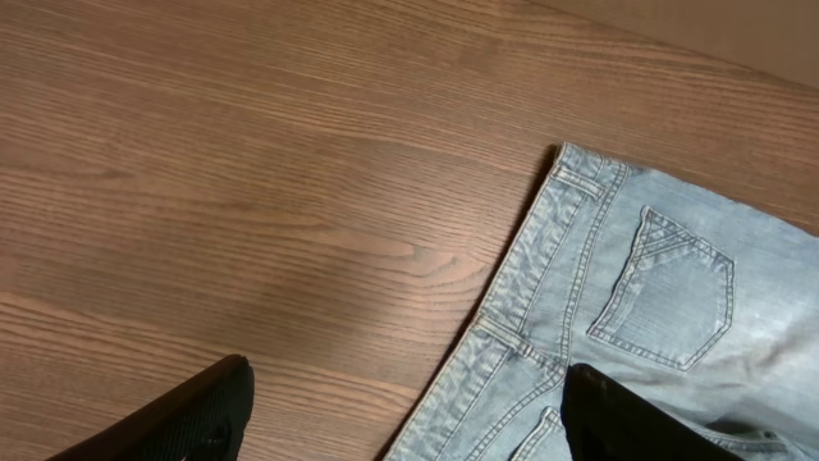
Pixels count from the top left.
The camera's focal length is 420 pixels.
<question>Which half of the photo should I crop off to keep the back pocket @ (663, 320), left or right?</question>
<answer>Left.</answer>
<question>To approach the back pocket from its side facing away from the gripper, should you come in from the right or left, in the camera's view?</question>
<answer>Right.</answer>
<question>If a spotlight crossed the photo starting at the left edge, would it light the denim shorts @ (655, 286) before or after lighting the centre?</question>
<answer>After.</answer>
